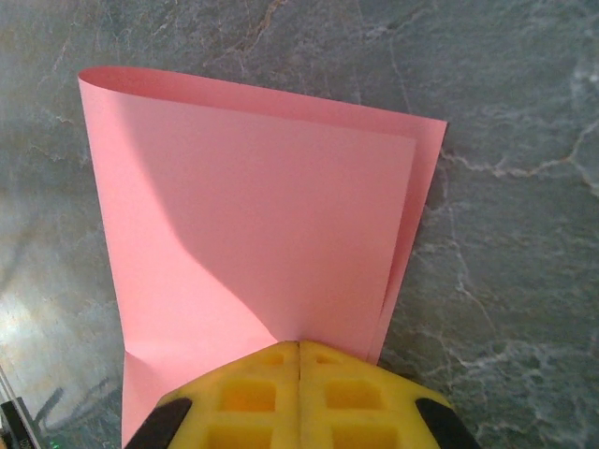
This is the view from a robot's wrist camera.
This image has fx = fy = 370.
Measure the straight-line distance from the surface at (469, 245) to the surface at (258, 68). roughly 65 millimeters
When you look at this photo, can you tell me which of the two, the surface at (258, 68) or the surface at (564, 274), is positioned farther away from the camera that took it? the surface at (258, 68)
What's the z-distance of the surface at (444, 63) from the camera? roughly 63 millimeters
How far is the surface at (564, 274) to the surface at (384, 234)? roughly 30 millimeters
I need to know: is the surface at (14, 277) nearer the camera than the surface at (384, 234) is? no
Estimate how far from the lens the surface at (469, 245) is. roughly 64 millimeters
What distance is the surface at (265, 370) from the camera at? roughly 73 millimeters
How far is the surface at (14, 277) located from the surface at (444, 63)? roughly 384 millimeters
